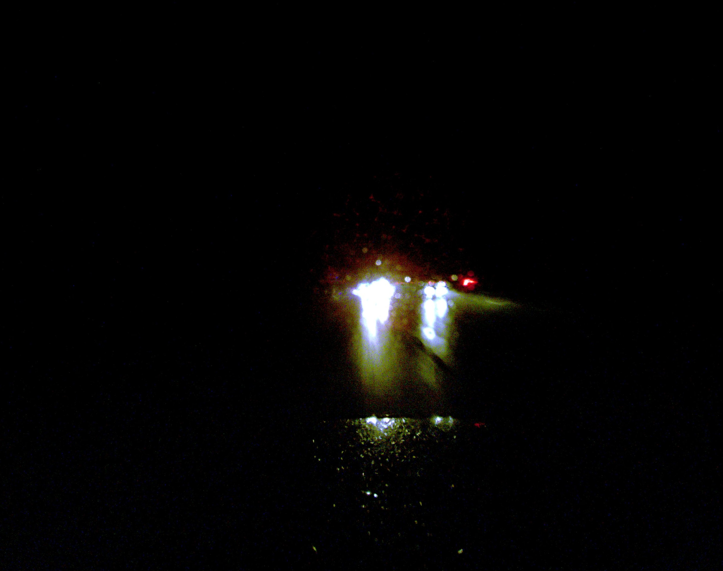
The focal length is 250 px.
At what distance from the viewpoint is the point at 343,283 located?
65963mm

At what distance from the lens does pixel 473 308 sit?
15.7 meters

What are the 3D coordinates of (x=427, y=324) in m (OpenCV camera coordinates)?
(2.59, 1.43, 10.14)

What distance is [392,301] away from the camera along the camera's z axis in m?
22.7

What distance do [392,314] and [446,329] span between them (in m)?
4.61

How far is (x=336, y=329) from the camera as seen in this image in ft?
31.0

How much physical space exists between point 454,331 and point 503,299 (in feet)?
40.4

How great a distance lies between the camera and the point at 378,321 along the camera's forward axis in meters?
11.1

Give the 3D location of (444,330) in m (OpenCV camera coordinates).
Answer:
(2.76, 1.44, 8.60)

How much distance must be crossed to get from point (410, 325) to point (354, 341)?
306 centimetres

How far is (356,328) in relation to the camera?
9.61 metres

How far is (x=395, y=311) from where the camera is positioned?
14.5 meters

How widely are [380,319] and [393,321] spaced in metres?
0.64

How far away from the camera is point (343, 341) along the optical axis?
7452mm

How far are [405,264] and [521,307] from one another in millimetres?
15411

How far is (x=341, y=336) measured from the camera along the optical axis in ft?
26.8

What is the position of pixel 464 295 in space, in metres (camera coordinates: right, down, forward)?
(9.94, 0.72, 24.77)
